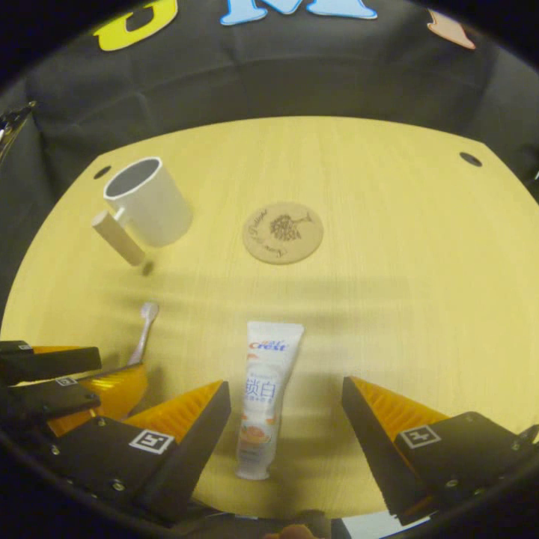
A person faces the camera. To push the cup toward the white toothpaste tube, which way should they slide it, their right or left?
left

From the viewpoint of someone facing the lens, which side is the white toothpaste tube on when compared to the cup, left or right?
left

